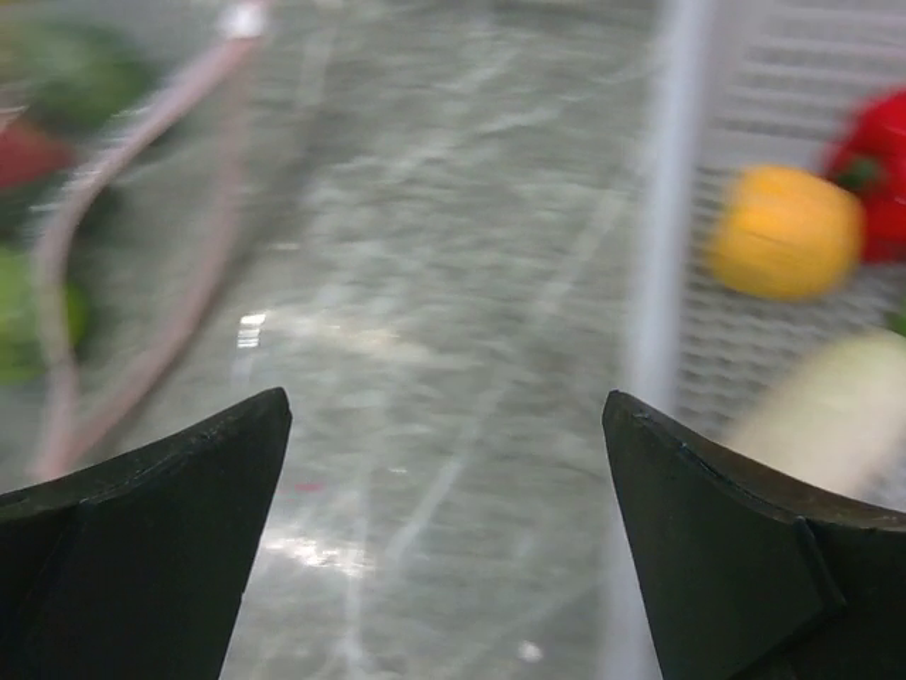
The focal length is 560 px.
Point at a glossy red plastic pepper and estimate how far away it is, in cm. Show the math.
Position in the image: (867, 163)
Edge pixels: (865, 105), (865, 261)
Size in pixels = 261 − 105 = 156 px
Real size ≈ 7.0 cm
Distance = focal length × real size ÷ size in pixels = 560 × 7.0 ÷ 156 = 25.1 cm
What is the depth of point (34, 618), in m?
0.06
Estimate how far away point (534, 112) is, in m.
0.32
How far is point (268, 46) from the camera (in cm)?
33.2
